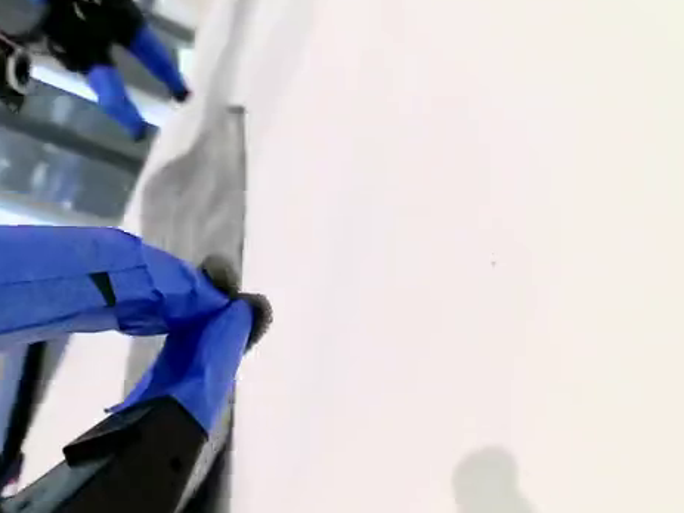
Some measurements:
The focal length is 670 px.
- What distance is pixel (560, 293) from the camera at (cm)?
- 16.2 centimetres
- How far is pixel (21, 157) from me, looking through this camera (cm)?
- 340.1 centimetres
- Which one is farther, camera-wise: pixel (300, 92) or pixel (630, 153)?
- pixel (300, 92)
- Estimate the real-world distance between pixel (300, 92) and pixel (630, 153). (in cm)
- 26.0 centimetres
